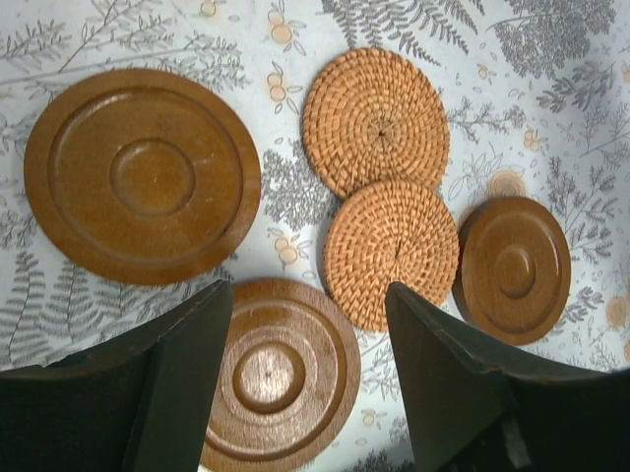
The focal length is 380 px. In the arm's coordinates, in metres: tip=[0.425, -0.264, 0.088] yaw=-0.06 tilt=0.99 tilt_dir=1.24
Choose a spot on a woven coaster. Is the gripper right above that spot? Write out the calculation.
Woven coaster: pixel (375, 127)
Going straight down, the gripper lands at: (264, 282)
Gap right in the image ≈ 0.071 m
Gap up in the image ≈ 0.096 m
Image right, in the arm's axes = (cos(yaw), sin(yaw)) = (cos(-0.06), sin(-0.06)) = (0.998, -0.060)
Image up, in the arm's axes = (-sin(yaw), cos(yaw)) = (0.060, 0.998)
Move = gap right × image right + gap up × image up = 0.071 × (0.998, -0.060) + 0.096 × (0.060, 0.998) = (0.077, 0.092) m
Goal = tip + move = (0.425, -0.264) + (0.077, 0.092) = (0.502, -0.172) m
Length of the move = √(0.077² + 0.092²) = 0.120 m
Lined up (within 0.02 m)? 0.120 ≥ 0.02, so no
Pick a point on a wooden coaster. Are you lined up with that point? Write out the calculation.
Wooden coaster: pixel (143, 169)
Going straight down, the gripper lands at: (264, 282)
Gap right in the image ≈ -0.062 m
Gap up in the image ≈ 0.056 m
Image right, in the arm's axes = (cos(yaw), sin(yaw)) = (cos(-0.06), sin(-0.06)) = (0.998, -0.060)
Image up, in the arm's axes = (-sin(yaw), cos(yaw)) = (0.060, 0.998)
Move = gap right × image right + gap up × image up = -0.062 × (0.998, -0.060) + 0.056 × (0.060, 0.998) = (-0.059, 0.060) m
Goal = tip + move = (0.425, -0.264) + (-0.059, 0.060) = (0.366, -0.204) m
Length of the move = √((-0.059)² + 0.060²) = 0.084 m
Lined up (within 0.02 m)? 0.084 ≥ 0.02, so no
